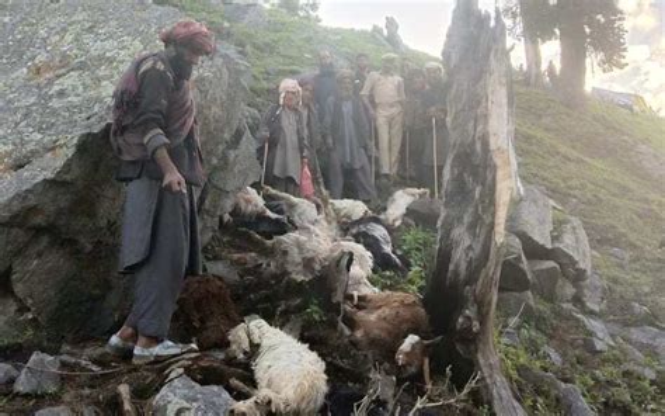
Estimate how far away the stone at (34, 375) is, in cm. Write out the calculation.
Endpoints: (13, 384), (61, 383)
True size: about 27.5 cm
Size in the image = sqrt((61 - 13)^2 + (384 - 383)^2) = 48 px
Focal length: about 700 px
Distance = focal length * true size / size in the image = 700 * 27.5 / 48 = 401.0 cm
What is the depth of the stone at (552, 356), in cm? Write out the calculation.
Endpoints: (543, 346), (562, 364)
True size: about 26.7 cm
Size in the image = sqrt((562 - 543)^2 + (364 - 346)^2) = 26 px
Distance = focal length * true size / size in the image = 700 * 26.7 / 26 = 718.8 cm
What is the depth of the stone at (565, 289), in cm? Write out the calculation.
Endpoints: (562, 277), (562, 302)
True size: about 32.1 cm
Size in the image = 302 - 277 = 25 px
Distance = focal length * true size / size in the image = 700 * 32.1 / 25 = 898.8 cm
